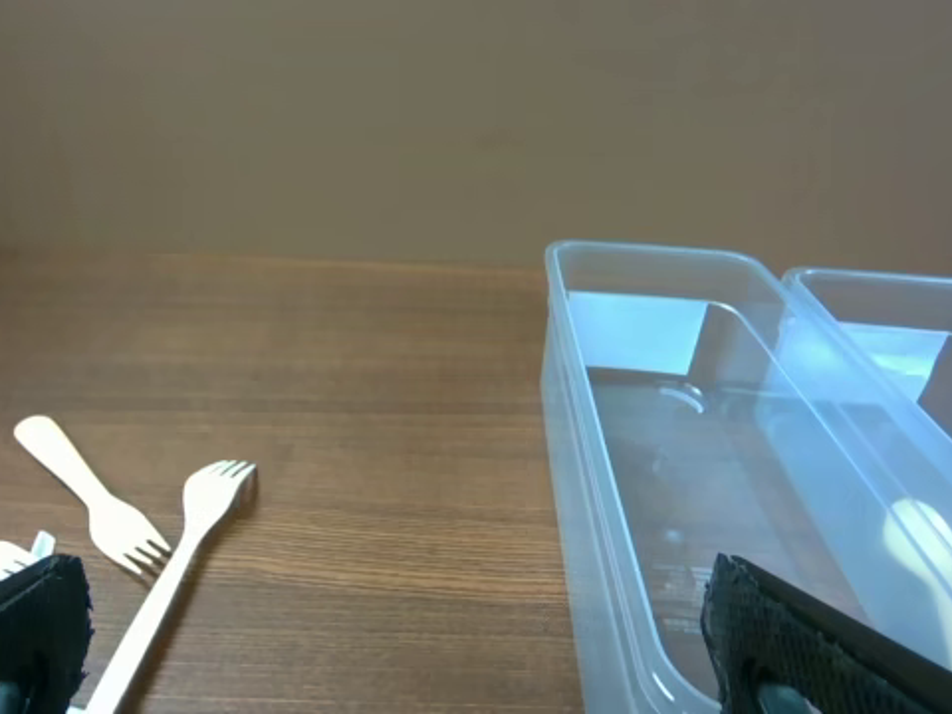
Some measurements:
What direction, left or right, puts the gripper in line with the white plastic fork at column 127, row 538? Left.
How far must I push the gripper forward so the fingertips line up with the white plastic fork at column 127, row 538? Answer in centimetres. About 17.0 centimetres.
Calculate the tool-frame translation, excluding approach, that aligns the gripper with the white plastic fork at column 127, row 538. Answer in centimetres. Left: 13.2 centimetres / down: 14.3 centimetres.
